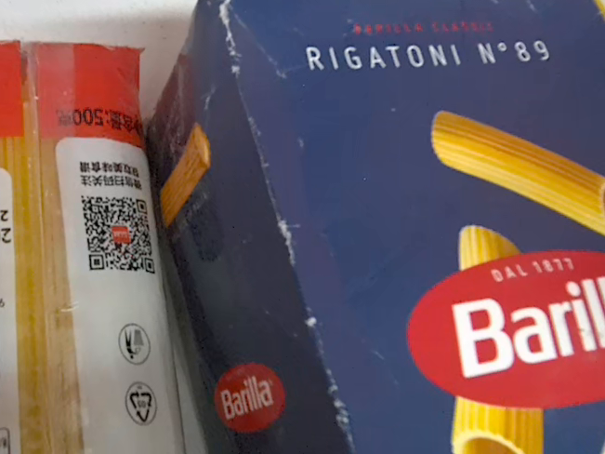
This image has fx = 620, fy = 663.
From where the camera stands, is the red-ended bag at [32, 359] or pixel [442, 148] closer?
The red-ended bag at [32, 359].

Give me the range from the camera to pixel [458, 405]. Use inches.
6.1 inches.

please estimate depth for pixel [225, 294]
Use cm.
17.2 centimetres.

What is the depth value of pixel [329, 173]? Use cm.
16.8 centimetres.

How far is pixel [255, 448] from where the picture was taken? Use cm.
16.9 centimetres.

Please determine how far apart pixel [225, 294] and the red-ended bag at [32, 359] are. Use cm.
5.5 centimetres.

